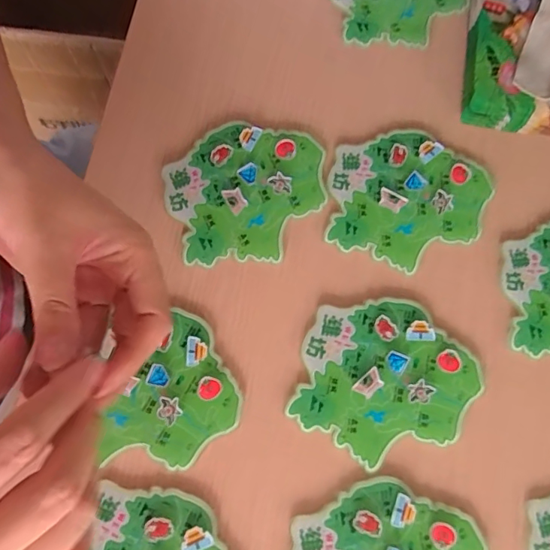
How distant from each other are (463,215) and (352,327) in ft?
0.359

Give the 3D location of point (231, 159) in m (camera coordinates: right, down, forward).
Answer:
(-0.029, -0.078, 0.334)

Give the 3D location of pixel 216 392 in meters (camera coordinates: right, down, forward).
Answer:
(-0.035, 0.071, 0.296)

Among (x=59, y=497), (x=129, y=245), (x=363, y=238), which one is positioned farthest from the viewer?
(x=363, y=238)

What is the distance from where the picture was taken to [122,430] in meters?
0.290

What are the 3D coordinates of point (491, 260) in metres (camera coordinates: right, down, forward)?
(0.143, -0.010, 0.327)

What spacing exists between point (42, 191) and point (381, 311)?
205 millimetres

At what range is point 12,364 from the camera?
0.209 metres

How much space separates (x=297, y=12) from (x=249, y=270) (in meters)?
0.210

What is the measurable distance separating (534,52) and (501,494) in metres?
0.287

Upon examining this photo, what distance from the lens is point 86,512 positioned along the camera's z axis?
0.182 m

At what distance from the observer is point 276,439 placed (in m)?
0.294

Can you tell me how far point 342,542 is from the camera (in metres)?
0.280

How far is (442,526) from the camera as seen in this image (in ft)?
0.922

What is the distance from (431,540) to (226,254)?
20.8 cm

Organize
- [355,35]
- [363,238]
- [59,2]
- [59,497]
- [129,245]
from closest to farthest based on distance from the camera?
[59,497], [129,245], [363,238], [355,35], [59,2]

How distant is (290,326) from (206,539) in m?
0.130

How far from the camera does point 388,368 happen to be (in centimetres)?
30.4

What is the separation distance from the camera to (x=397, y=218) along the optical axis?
12.96 inches

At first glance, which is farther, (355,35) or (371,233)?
(355,35)

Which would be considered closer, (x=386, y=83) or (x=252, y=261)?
(x=252, y=261)

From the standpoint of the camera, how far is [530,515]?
0.288 m

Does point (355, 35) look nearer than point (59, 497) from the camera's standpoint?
No
